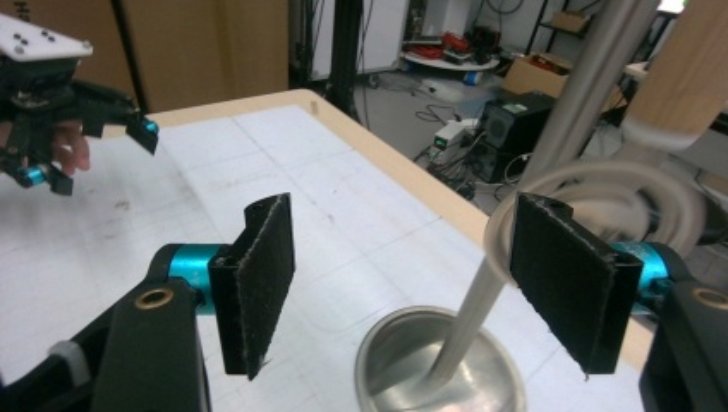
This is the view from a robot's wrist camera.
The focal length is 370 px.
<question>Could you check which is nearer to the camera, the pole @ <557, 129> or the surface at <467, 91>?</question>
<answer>The pole @ <557, 129>.</answer>
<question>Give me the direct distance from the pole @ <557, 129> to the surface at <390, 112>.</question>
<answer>88.4 inches.</answer>
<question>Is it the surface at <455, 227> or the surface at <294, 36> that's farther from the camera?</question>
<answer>The surface at <294, 36>.</answer>
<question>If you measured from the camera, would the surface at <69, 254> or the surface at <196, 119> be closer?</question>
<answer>The surface at <69, 254>.</answer>
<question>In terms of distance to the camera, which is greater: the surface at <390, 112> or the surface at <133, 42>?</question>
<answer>The surface at <390, 112>.</answer>
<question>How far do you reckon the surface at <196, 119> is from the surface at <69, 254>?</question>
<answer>13.6 inches.</answer>
